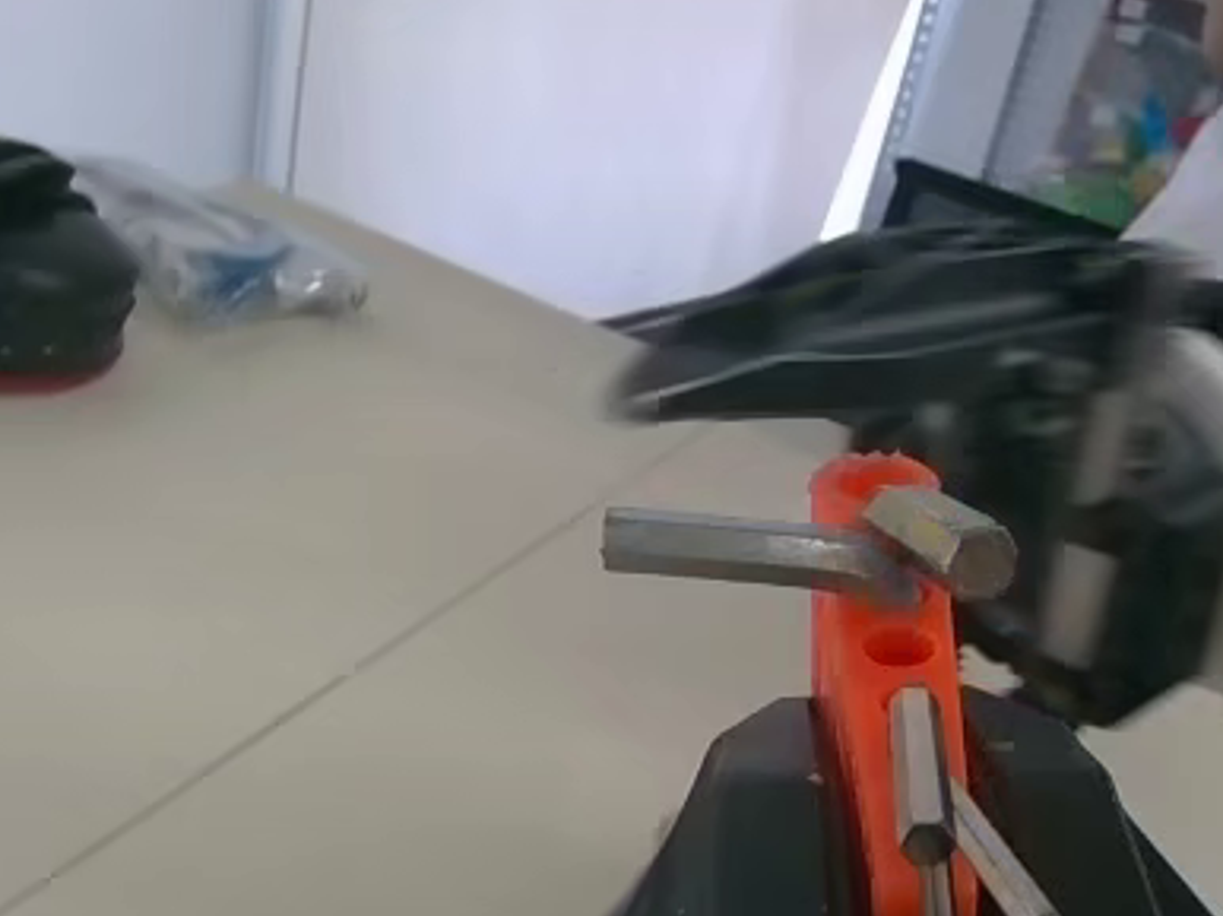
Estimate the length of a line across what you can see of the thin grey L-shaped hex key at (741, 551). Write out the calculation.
True size ≈ 2.2 cm
Edge pixels: (604, 537), (910, 569)
Apparent size = sqrt((910 - 604)^2 + (569 - 537)^2) = 308 px
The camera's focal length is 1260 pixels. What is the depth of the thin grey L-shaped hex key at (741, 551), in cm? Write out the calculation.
Depth = focal length * true size / apparent size = 1260 * 2.2 / 308 = 9.0 cm
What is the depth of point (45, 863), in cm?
31.9
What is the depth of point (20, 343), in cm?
51.1
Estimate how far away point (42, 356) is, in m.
0.522
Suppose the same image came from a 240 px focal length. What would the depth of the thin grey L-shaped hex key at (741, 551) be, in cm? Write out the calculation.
Depth = focal length * true size / apparent size = 240 * 2.2 / 308 = 1.7 cm
